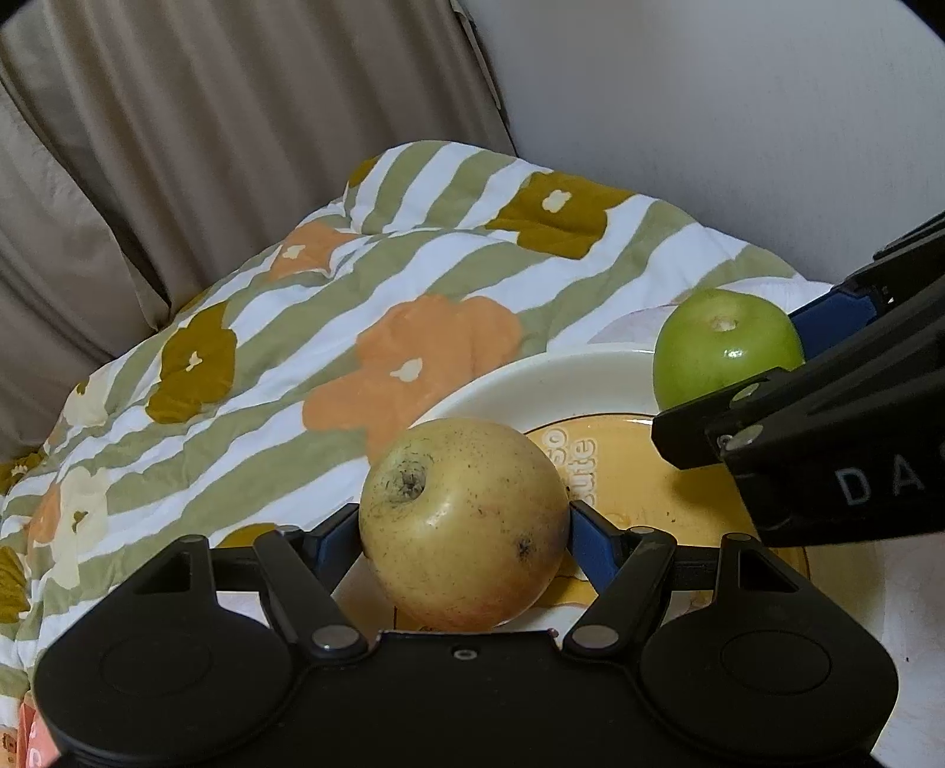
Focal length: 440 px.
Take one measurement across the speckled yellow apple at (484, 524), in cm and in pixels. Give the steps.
Real span ≈ 6.4 cm
Edge pixels: (359, 524), (568, 524)
Apparent span = 568 − 359 = 209 px
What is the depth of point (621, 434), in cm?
18.2
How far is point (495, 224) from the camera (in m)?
0.69
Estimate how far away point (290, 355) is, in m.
0.62
